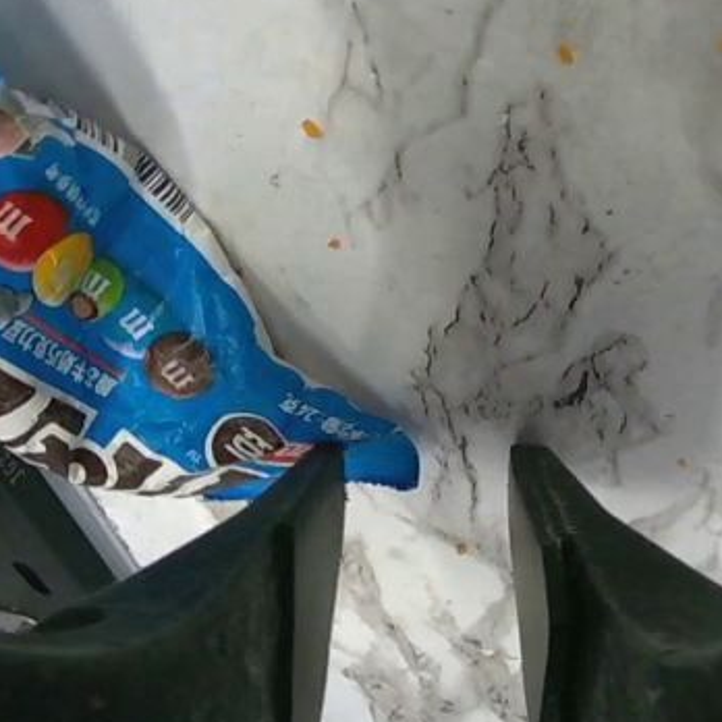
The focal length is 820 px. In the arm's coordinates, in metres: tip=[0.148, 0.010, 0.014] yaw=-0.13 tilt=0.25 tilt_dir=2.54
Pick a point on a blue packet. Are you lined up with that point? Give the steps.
Blue packet: at (11, 258)
Where the gripper would land: (433, 436)
Error right in the picture ~ -0.051 m
Error up in the picture ~ 0.050 m
Picture right, in the arm's axes = (cos(yaw), sin(yaw)) = (cos(-0.13), sin(-0.13)) = (0.992, -0.130)
Picture up, in the arm's axes = (-sin(yaw), cos(yaw)) = (0.130, 0.992)
Move = error right * picture right + error up * picture up = -0.051 * (0.992, -0.130) + 0.050 * (0.130, 0.992) = (-0.044, 0.056) m
Goal = tip + move = (0.148, 0.010) + (-0.044, 0.056) = (0.104, 0.066) m
Distance to move = sqrt((-0.044)**2 + 0.056**2) = 0.071 m
Lined up (within 0.02 m)? 0.071 >= 0.02, so no
